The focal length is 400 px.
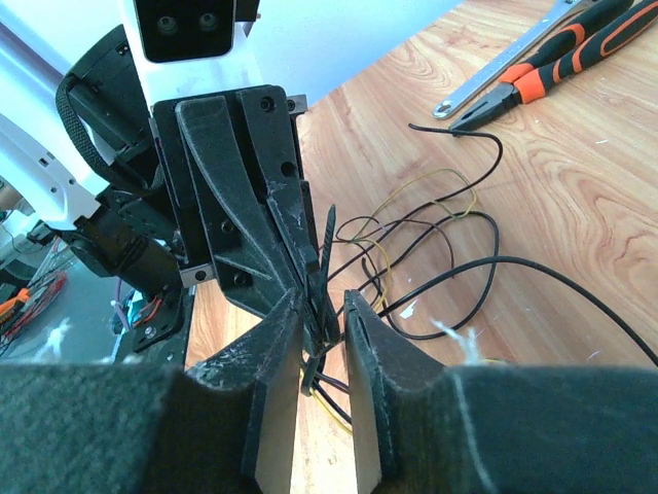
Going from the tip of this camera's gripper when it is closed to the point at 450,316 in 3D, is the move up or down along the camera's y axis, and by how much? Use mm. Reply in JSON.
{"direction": "down", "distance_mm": 29}

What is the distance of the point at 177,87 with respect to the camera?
0.620 ft

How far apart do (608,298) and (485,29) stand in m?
0.424

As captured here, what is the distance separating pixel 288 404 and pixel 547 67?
15.31 inches

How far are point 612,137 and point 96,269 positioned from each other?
1.675 ft

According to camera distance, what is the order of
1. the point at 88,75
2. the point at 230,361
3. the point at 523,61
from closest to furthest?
the point at 230,361
the point at 88,75
the point at 523,61

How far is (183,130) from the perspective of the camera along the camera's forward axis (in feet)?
0.572

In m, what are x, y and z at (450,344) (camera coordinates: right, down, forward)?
(0.080, 0.064, 0.257)

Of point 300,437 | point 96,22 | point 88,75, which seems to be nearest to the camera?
point 88,75

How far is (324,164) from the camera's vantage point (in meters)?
0.511

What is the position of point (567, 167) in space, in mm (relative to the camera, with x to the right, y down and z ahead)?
(181, -58, 298)

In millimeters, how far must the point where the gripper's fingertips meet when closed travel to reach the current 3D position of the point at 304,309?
14

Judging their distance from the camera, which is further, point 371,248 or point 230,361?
point 371,248

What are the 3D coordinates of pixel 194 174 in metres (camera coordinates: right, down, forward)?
(-0.062, -0.033, 0.188)

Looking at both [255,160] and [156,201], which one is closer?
[255,160]

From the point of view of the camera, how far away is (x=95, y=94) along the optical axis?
9.24 inches

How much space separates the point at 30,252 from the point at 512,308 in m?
1.444

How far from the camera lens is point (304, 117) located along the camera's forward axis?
0.652 meters

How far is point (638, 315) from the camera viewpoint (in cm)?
21.0

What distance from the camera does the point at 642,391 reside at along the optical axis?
0.033m

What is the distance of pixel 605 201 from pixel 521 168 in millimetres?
73

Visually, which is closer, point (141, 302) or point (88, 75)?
point (88, 75)

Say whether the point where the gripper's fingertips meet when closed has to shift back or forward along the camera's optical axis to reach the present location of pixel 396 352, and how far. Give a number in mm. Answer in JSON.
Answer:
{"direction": "back", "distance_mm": 63}

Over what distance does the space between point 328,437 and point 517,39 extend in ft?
1.466

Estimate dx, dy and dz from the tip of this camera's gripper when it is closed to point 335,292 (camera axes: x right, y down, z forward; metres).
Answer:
(0.015, 0.022, 0.199)

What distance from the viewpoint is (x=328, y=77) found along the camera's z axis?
2.259ft

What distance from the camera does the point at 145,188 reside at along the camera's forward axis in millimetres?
292
